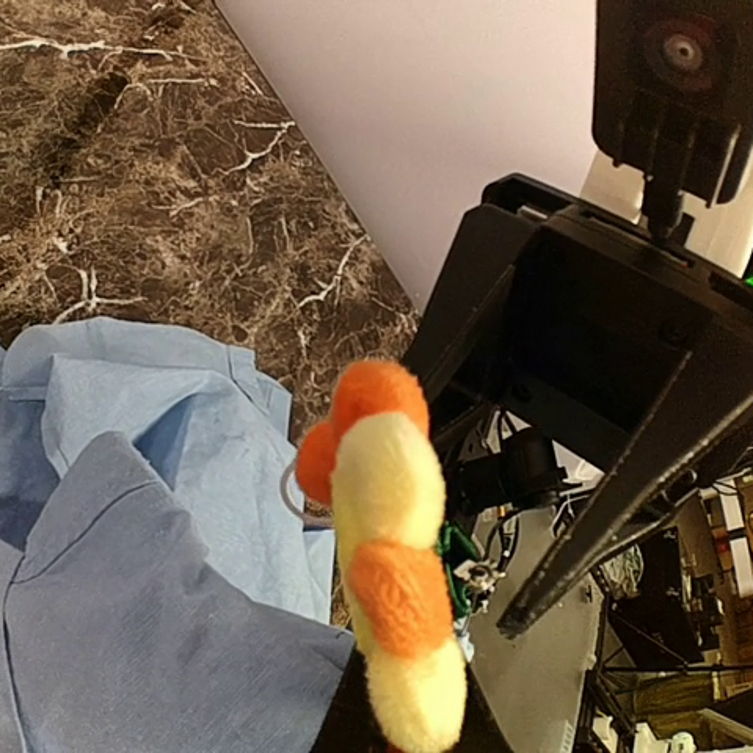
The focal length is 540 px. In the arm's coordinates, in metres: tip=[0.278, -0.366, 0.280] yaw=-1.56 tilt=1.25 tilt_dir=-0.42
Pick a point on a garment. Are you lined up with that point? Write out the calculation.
Garment: pixel (110, 587)
Spot straight below the gripper: (225, 663)
Offset right in the image ~ -0.024 m
Offset up in the image ~ 0.018 m
Image right, in the arm's axes = (cos(yaw), sin(yaw)) = (cos(-1.56), sin(-1.56)) = (0.011, -1.000)
Image up, in the arm's axes = (-sin(yaw), cos(yaw)) = (1.000, 0.011)
Move = offset right * image right + offset up * image up = -0.024 * (0.011, -1.000) + 0.018 * (1.000, 0.011) = (0.018, 0.024) m
New position = tip + move = (0.278, -0.366) + (0.018, 0.024) = (0.296, -0.342) m
Distance to move = sqrt(0.018**2 + 0.024**2) = 0.030 m
Lined up (within 0.02 m)? 0.030 >= 0.02, so no
